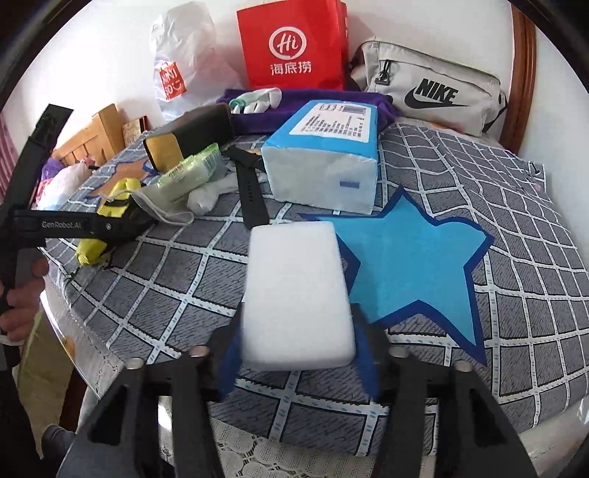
> Find the true width of the white rectangular foam block at (x=297, y=316). (Unit: meters) Digits only.
0.049
> Which one is closer to the lens, the grey checked blanket at (x=175, y=284) or the purple towel at (x=267, y=121), in this image?
grey checked blanket
